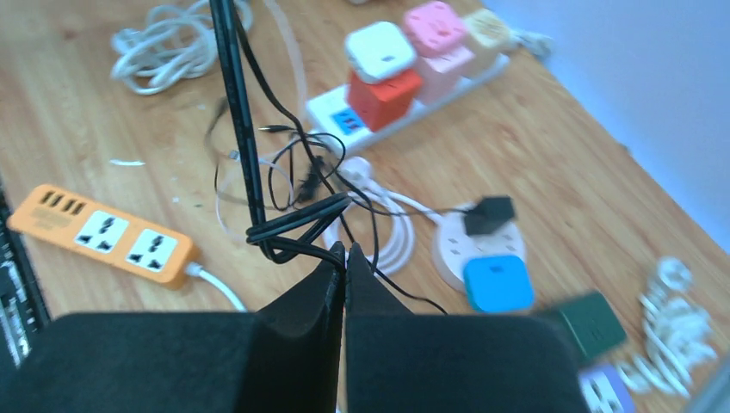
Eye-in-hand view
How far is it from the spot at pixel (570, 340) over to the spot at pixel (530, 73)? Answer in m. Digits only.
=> 0.406
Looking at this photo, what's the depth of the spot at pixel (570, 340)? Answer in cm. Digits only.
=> 35.6
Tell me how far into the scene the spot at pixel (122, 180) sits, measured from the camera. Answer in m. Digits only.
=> 0.397
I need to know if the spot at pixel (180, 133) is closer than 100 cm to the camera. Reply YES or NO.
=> YES
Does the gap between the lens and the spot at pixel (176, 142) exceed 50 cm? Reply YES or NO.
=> NO
